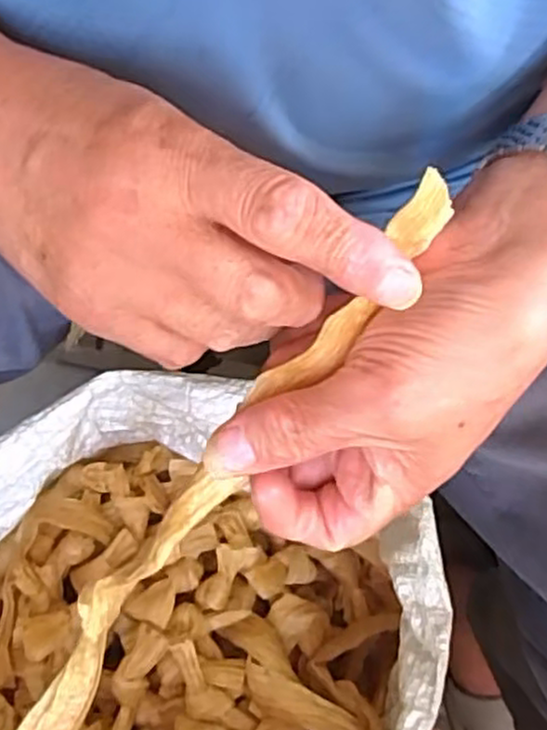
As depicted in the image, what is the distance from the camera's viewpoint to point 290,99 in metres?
0.266

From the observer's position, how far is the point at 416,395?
220 mm

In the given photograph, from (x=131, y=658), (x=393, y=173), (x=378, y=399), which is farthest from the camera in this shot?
(x=131, y=658)

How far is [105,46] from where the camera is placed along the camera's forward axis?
25.3 cm

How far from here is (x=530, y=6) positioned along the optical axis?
269mm

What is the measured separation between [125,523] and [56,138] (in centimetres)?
33.5

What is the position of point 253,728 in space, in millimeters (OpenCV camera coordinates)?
(-14, 230, 456)

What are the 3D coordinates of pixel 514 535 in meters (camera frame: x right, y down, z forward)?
(0.120, 0.086, 0.372)

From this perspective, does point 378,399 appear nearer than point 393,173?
Yes

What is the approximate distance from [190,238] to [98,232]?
2.8cm

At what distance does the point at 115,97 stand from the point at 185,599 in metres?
0.348

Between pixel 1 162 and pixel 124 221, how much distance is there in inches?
2.02

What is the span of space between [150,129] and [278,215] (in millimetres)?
46

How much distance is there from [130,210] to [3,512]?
261 millimetres

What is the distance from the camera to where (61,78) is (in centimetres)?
23.0

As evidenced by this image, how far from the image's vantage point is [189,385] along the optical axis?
1.323 ft

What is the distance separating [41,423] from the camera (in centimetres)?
39.7

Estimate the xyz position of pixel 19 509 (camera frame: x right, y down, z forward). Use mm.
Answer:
(-147, 83, 413)

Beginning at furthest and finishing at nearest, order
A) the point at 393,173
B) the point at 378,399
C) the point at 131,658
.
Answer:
the point at 131,658, the point at 393,173, the point at 378,399

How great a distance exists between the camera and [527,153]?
0.253 metres

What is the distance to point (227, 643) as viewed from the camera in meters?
0.489

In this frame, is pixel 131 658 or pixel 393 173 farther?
pixel 131 658
